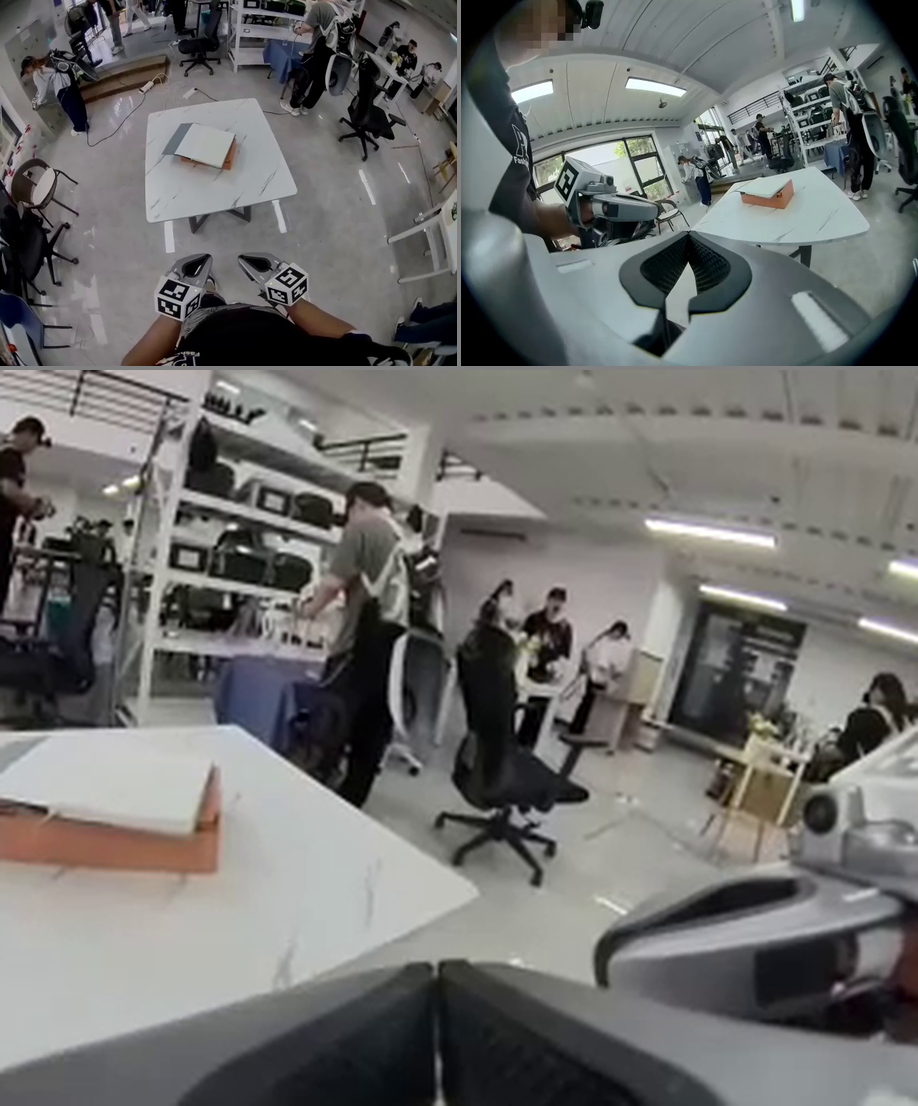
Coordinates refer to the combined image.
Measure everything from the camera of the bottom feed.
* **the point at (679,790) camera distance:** 479.5 cm.
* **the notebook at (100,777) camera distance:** 45.3 cm.
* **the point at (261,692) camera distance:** 215.6 cm.
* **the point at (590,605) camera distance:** 535.2 cm.
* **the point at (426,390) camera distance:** 338.2 cm.
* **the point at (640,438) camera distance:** 307.2 cm.
